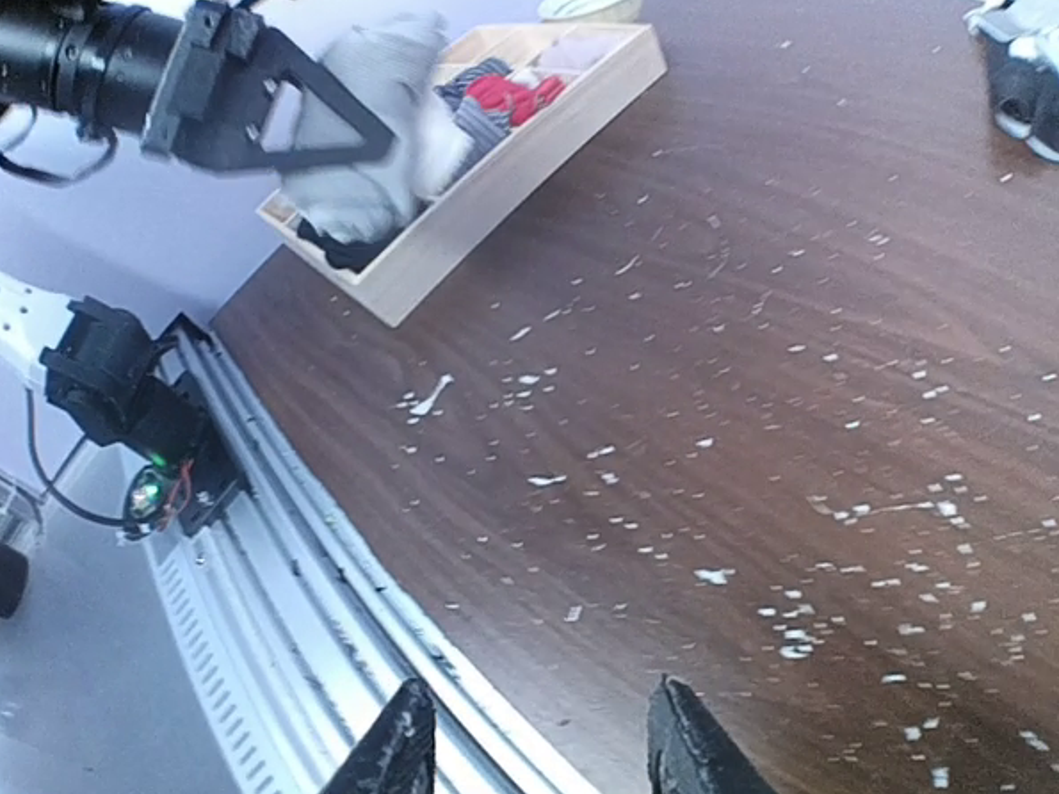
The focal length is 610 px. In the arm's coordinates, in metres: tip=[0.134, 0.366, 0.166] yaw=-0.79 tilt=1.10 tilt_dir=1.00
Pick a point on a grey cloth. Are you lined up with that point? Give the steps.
Grey cloth: at (387, 61)
Going straight down, the gripper lands at: (700, 736)
Gap right in the picture ≈ -0.058 m
Gap up in the picture ≈ 0.249 m
Picture right, in the arm's axes = (cos(yaw), sin(yaw)) = (cos(-0.79), sin(-0.79)) = (0.704, -0.710)
Picture up, in the arm's axes = (-sin(yaw), cos(yaw)) = (0.710, 0.704)
Move = gap right · picture right + gap up · picture up = -0.058 · (0.704, -0.710) + 0.249 · (0.710, 0.704) = (0.136, 0.216) m
Target = tip + move = (0.134, 0.366) + (0.136, 0.216) = (0.270, 0.582) m
Length of the move = √(0.136² + 0.216²) = 0.255 m
Lined up (within 0.02 m)? 0.255 ≥ 0.02, so no
